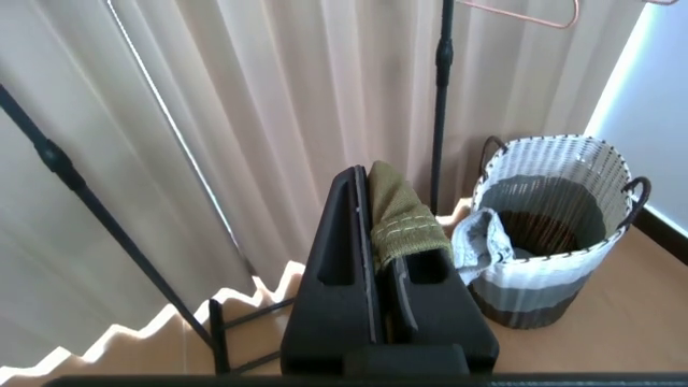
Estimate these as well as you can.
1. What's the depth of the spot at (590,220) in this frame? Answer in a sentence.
As far as I can tell, the spot at (590,220) is 101.0cm from the camera.
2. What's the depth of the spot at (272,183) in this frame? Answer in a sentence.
As far as I can tell, the spot at (272,183) is 99.0cm from the camera.
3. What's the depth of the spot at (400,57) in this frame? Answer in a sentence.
As far as I can tell, the spot at (400,57) is 89.3cm from the camera.
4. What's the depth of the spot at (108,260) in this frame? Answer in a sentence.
As far as I can tell, the spot at (108,260) is 97.6cm from the camera.
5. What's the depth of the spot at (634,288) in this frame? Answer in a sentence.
As far as I can tell, the spot at (634,288) is 112.1cm from the camera.
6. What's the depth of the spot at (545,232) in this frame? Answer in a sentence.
As far as I can tell, the spot at (545,232) is 119.3cm from the camera.
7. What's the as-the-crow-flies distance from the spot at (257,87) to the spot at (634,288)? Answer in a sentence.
The 3D distance between the spot at (257,87) and the spot at (634,288) comes to 130.3cm.
